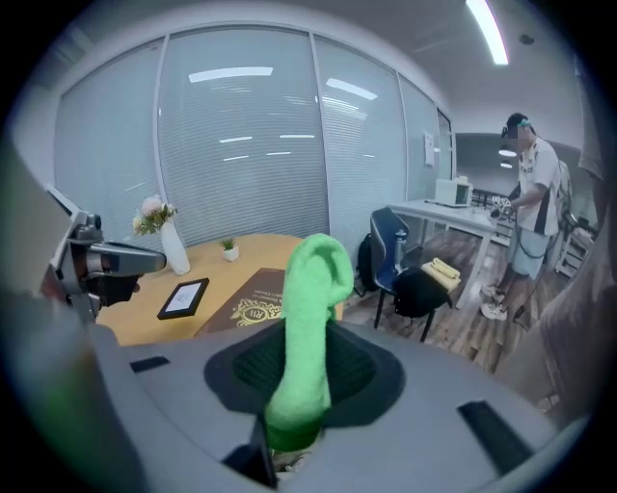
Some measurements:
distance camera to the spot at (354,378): 64 millimetres
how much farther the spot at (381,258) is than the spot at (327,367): 619 millimetres
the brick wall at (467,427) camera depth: brick wall not found
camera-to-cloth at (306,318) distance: 91 millimetres
